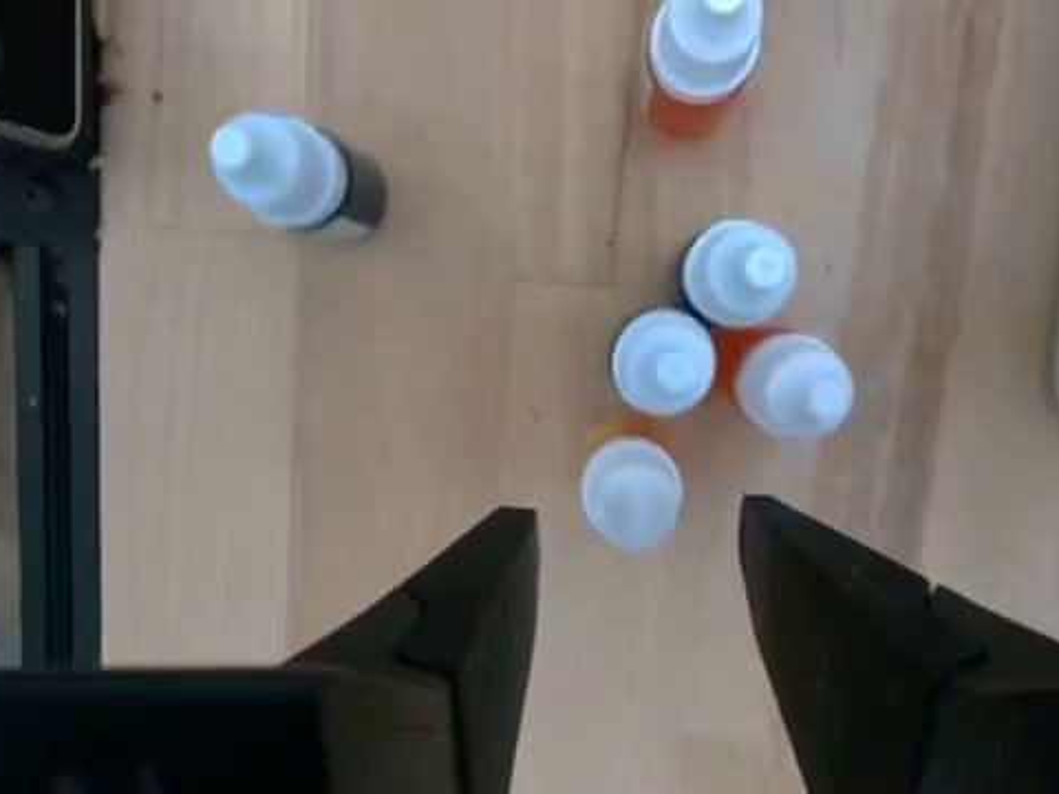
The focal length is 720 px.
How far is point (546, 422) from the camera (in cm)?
15.5
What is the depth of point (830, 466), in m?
0.154
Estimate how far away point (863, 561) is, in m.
0.082
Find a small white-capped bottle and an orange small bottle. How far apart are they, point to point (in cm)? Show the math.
Small white-capped bottle: at (312, 186), depth ~ 11.7 cm
Orange small bottle: at (704, 40), depth ~ 10.6 cm
Offset across the image ~ 6.5 cm
Depth offset = 11.7 - 10.6 = 1.1 cm
Straight-line distance = sqrt(offset across the image**2 + depth offset**2) = sqrt(6.5**2 + 1.1**2) = 6.6 cm
